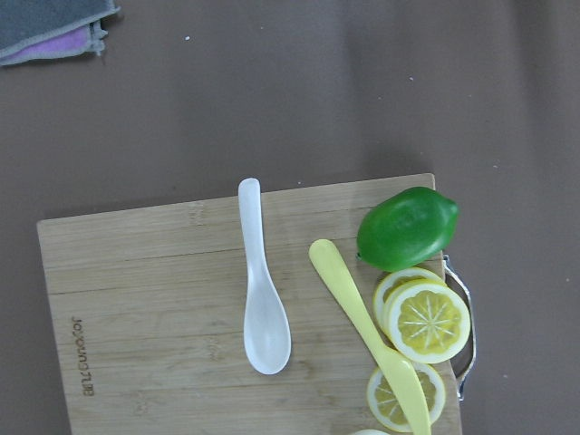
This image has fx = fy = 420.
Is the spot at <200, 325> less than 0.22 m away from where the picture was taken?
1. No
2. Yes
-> 1.
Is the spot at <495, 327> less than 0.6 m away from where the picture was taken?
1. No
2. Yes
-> 2.
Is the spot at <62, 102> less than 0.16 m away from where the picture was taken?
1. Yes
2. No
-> 2.
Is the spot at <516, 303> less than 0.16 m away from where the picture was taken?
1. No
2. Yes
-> 1.
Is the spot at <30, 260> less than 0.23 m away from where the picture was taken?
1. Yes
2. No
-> 2.
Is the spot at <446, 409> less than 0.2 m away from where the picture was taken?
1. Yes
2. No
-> 2.
